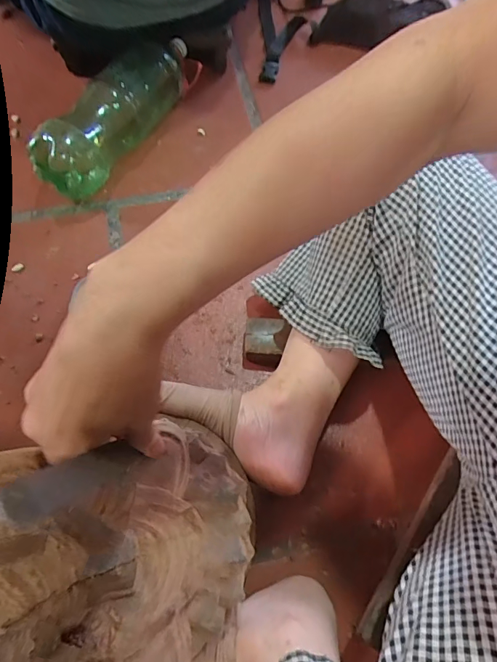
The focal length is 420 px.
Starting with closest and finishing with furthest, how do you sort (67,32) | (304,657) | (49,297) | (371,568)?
(304,657)
(371,568)
(49,297)
(67,32)

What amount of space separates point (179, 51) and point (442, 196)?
487mm

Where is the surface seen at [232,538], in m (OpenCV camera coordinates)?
(-0.013, 0.169, 0.345)

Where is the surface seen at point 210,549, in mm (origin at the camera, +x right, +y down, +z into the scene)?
(-30, 175, 338)

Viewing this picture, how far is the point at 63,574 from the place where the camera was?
0.257 metres

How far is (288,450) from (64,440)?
0.269m

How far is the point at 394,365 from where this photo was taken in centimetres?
52.1

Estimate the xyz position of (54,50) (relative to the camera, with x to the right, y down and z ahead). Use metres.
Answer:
(-0.315, -0.455, 0.686)

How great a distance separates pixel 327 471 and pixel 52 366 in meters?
0.366

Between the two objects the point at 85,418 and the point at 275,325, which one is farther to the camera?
the point at 275,325

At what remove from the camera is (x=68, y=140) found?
579 mm

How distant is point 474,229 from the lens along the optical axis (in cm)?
40.4

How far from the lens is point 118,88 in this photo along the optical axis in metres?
0.592

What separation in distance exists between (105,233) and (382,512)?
51.3 cm

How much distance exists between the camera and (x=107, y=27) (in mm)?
592

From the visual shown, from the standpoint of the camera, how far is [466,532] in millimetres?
321

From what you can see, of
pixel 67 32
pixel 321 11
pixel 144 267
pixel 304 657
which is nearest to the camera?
pixel 144 267

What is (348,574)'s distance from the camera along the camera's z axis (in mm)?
454

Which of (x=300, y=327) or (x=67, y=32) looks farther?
(x=67, y=32)

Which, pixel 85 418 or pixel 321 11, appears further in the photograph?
pixel 321 11

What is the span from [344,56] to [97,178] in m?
0.507

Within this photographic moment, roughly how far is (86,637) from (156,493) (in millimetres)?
93

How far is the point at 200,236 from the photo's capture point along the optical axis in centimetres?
20.2
